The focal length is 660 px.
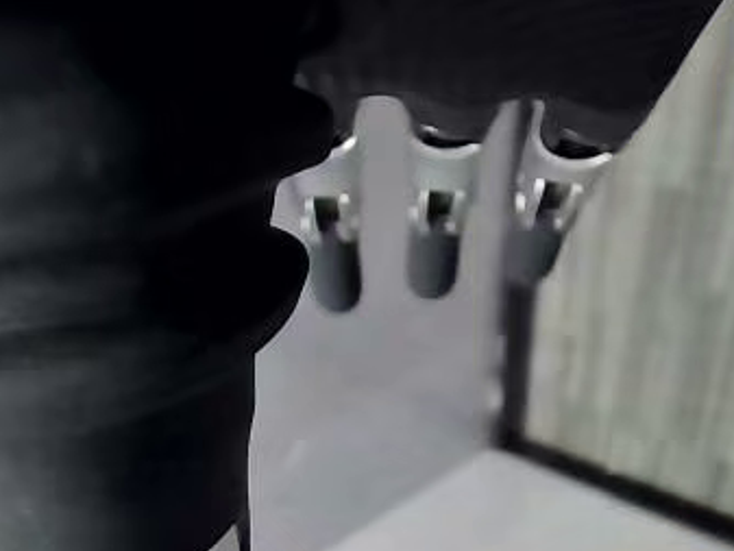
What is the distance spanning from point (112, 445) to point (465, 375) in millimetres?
751

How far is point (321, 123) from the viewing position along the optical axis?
0.073 m

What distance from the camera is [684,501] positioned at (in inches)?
28.87

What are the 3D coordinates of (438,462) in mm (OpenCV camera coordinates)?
(89, 235, 793)

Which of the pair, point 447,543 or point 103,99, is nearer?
point 103,99

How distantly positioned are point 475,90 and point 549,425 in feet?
2.839

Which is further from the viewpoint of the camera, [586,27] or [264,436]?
[264,436]

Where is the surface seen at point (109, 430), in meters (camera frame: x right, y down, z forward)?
(-0.025, 0.015, 0.066)

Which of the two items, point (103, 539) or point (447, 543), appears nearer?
point (103, 539)

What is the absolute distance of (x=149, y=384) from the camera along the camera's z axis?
6.5cm

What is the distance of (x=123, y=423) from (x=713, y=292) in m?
0.702

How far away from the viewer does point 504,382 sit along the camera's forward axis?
33.99 inches

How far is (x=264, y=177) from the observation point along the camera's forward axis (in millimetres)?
67

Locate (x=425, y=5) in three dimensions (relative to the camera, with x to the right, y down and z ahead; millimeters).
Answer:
(7, -29, 76)

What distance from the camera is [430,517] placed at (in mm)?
702

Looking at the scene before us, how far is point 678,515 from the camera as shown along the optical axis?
726mm

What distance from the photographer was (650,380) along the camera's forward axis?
0.743m

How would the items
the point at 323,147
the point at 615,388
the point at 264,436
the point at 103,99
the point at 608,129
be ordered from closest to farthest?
1. the point at 103,99
2. the point at 323,147
3. the point at 608,129
4. the point at 264,436
5. the point at 615,388

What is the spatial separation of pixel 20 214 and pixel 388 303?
623 millimetres

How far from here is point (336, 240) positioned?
0.601 feet

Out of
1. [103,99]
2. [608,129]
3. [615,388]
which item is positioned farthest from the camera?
[615,388]

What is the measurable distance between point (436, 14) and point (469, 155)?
0.234 feet
